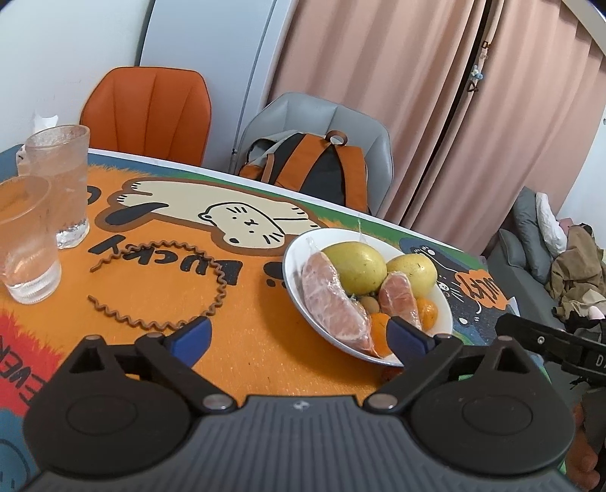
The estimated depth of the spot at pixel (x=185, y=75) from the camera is 80.9 centimeters.
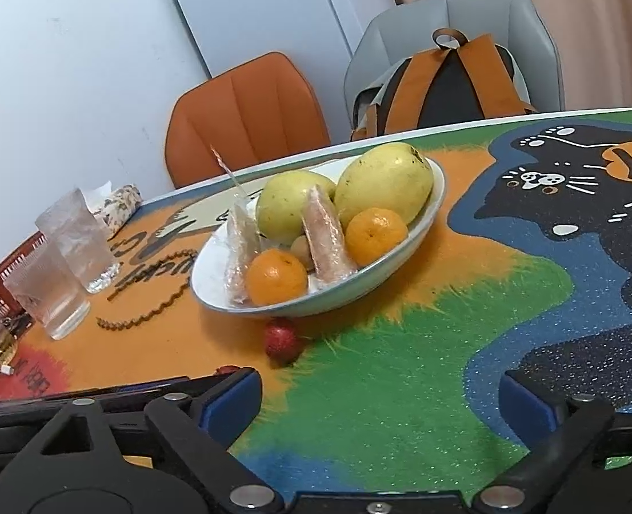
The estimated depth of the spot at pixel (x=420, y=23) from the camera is 80.7 centimeters.
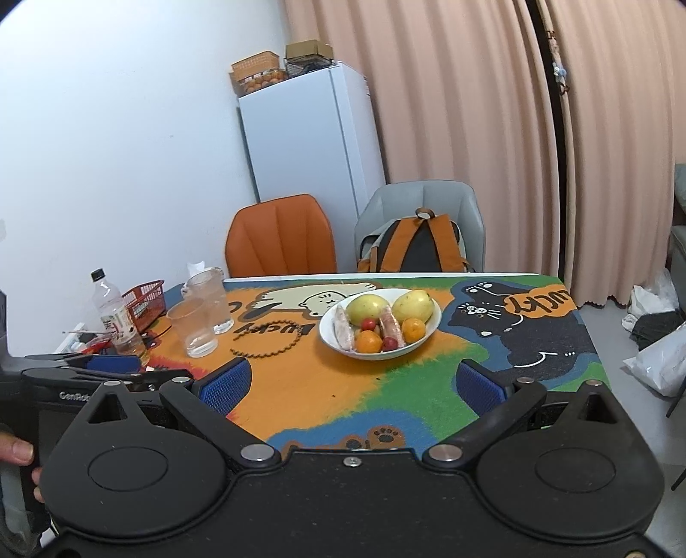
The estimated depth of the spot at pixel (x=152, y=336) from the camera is 68.7 centimeters.
